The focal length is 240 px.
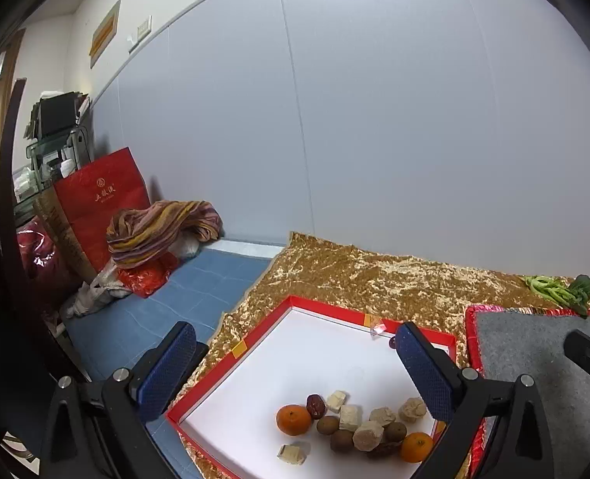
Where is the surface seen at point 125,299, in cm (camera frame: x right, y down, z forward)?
(-40.3, 13.5, 45.0)

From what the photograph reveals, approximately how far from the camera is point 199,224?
61.6 cm

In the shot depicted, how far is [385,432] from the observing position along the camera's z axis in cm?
16.2

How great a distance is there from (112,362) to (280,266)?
1.258 ft

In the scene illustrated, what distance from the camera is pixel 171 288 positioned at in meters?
0.480

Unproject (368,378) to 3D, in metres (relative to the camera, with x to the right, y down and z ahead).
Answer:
(0.088, 0.164, 0.240)

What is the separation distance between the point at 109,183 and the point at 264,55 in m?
0.534

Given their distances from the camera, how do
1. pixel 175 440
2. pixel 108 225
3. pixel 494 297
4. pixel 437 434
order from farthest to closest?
1. pixel 108 225
2. pixel 494 297
3. pixel 175 440
4. pixel 437 434

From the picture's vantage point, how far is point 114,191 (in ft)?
1.759

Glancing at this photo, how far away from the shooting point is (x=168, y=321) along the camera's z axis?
379 millimetres

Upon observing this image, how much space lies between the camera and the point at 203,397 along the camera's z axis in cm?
22.8

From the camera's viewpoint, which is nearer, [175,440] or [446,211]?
[175,440]

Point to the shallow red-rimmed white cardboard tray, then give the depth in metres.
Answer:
(327, 353), 0.287 metres

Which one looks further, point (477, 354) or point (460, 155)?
point (460, 155)

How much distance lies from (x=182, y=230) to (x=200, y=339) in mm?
349

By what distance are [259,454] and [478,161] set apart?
0.536 metres

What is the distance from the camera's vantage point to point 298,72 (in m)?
0.397

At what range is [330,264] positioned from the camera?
18.29 inches
